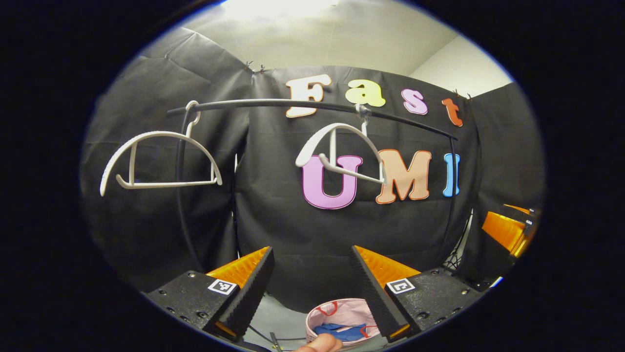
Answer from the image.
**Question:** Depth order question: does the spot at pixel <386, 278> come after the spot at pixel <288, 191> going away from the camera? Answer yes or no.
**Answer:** no

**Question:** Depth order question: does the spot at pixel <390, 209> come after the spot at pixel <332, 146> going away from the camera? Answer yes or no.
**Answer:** yes

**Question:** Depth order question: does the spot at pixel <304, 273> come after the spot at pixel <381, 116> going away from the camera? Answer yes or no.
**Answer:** yes

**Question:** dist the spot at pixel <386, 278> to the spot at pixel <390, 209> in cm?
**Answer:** Taking depth into account, the spot at pixel <386, 278> and the spot at pixel <390, 209> are 71.7 cm apart.

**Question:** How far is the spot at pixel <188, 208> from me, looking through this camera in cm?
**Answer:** The range from the camera to the spot at pixel <188, 208> is 42.0 cm.

